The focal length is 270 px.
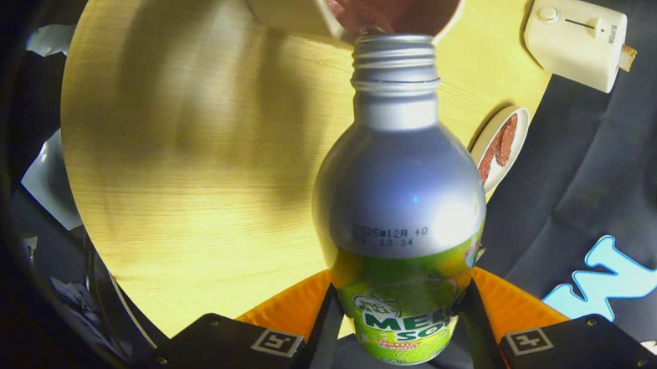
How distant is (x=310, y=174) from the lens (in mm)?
283

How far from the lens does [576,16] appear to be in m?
0.193

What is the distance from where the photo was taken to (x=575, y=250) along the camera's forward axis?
47.6cm

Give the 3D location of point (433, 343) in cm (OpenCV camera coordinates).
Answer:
(4.9, 10.3, 11.9)

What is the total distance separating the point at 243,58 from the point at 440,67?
22.4cm

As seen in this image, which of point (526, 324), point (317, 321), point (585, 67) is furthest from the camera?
point (585, 67)

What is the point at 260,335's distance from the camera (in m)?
0.082

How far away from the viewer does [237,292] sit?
1.084ft

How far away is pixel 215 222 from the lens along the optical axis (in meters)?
0.262

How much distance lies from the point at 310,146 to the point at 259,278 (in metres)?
0.210

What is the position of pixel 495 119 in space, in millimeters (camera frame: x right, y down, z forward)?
(270, -123, 379)

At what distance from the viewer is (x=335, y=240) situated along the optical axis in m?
0.092

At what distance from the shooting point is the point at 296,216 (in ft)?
1.006

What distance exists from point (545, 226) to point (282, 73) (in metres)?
0.729

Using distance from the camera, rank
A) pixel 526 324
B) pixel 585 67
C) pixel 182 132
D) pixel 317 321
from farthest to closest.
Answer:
1. pixel 585 67
2. pixel 182 132
3. pixel 317 321
4. pixel 526 324

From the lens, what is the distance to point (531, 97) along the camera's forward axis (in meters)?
0.427

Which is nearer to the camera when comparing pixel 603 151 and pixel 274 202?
pixel 274 202

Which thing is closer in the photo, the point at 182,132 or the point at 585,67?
the point at 182,132

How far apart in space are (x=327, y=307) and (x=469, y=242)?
0.070m

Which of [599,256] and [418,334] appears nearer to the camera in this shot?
[418,334]

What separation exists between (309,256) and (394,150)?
30.6cm

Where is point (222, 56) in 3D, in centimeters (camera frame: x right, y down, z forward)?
(-8.9, -10.6, 17.9)

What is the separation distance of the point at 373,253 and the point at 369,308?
0.040 meters
